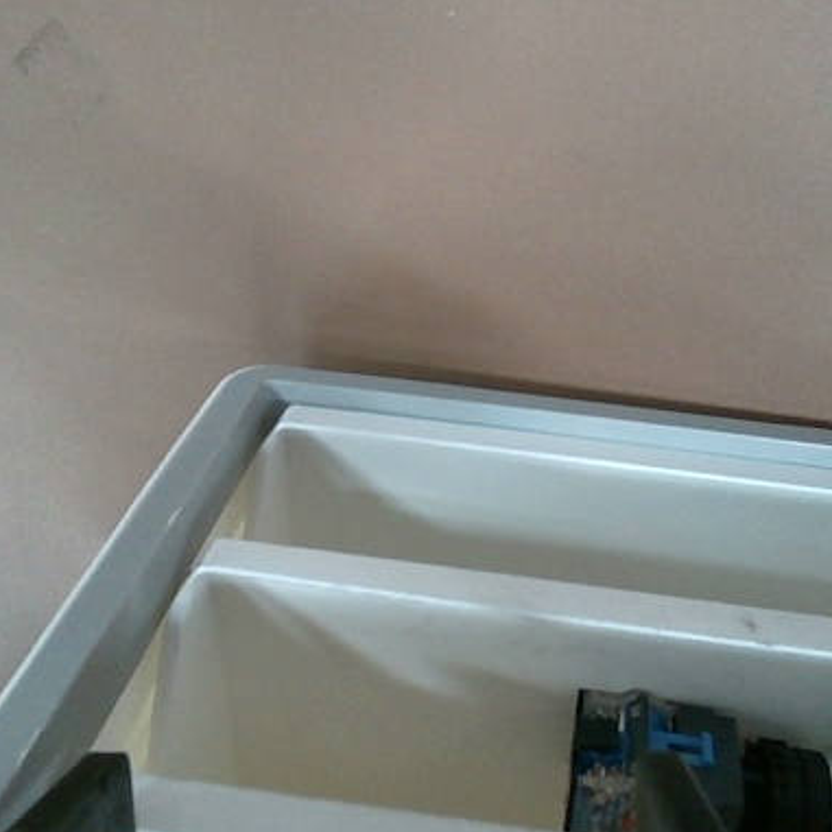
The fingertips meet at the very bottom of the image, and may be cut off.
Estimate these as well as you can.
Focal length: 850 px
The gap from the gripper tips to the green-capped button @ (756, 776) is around 9.0 cm.
